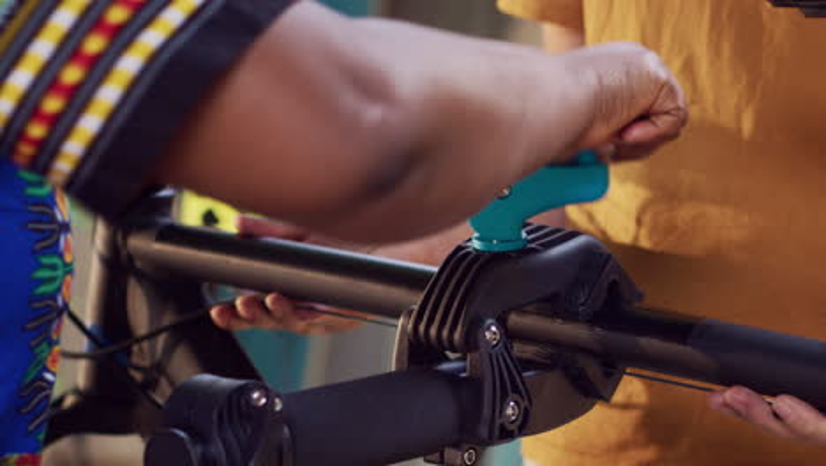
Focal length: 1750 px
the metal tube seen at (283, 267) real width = 0.04m
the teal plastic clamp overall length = 0.10m
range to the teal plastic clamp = 1.18m
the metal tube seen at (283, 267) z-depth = 1.40m
